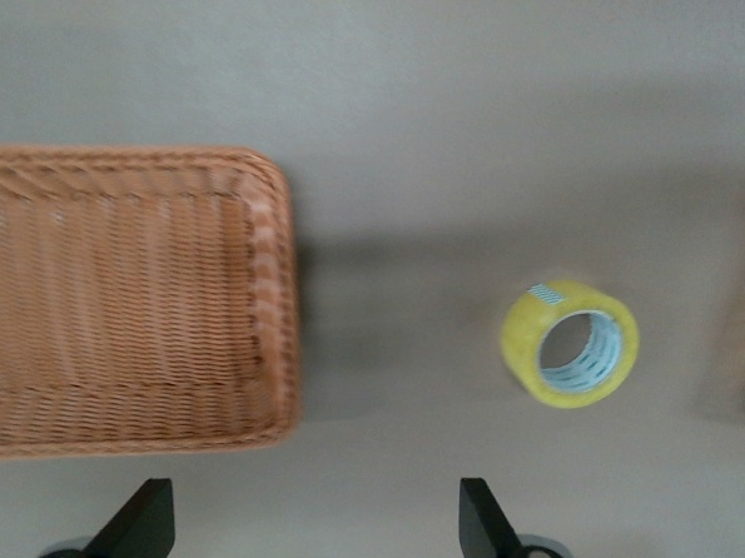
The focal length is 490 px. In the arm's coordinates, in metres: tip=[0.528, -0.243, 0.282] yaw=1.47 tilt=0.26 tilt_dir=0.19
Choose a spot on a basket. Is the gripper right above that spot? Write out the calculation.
Basket: pixel (105, 300)
Where the gripper would land: (311, 270)
Offset right in the picture ≈ -0.180 m
Offset up in the picture ≈ -0.019 m
Picture right, in the arm's axes = (cos(yaw), sin(yaw)) = (cos(1.47), sin(1.47)) = (0.101, 0.995)
Picture up, in the arm's axes = (-sin(yaw), cos(yaw)) = (-0.995, 0.101)
Move = offset right × picture right + offset up × picture up = -0.180 × (0.101, 0.995) + (-0.019) × (-0.995, 0.101) = (0.001, -0.181) m
Goal = tip + move = (0.528, -0.243) + (0.001, -0.181) = (0.529, -0.424) m
Distance to move = √(0.001² + (-0.181)²) = 0.181 m
Lined up (within 0.02 m)? 0.181 ≥ 0.02, so no
